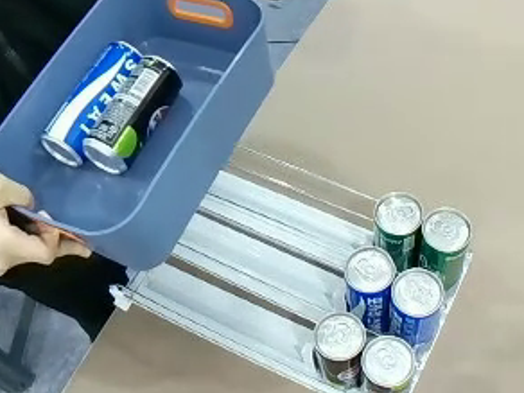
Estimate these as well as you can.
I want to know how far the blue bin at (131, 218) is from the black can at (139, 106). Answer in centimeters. 13.4 cm
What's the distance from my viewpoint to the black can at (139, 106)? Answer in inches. 23.5 in
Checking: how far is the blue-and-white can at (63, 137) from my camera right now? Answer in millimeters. 586 mm
